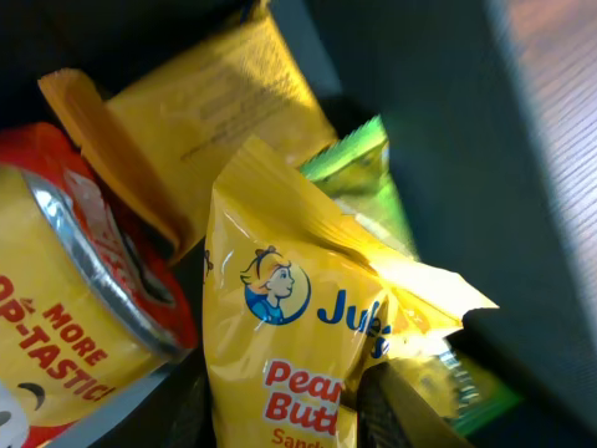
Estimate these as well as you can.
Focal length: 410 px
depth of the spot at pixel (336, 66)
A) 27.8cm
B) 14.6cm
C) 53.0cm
B)
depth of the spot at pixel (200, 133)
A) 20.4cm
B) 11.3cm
B)
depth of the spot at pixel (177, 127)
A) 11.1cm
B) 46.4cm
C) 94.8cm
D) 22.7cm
A)
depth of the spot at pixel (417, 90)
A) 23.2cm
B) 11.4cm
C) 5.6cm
B)
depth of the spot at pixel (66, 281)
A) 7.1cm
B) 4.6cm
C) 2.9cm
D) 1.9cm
A)
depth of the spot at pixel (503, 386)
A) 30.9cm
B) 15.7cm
B)
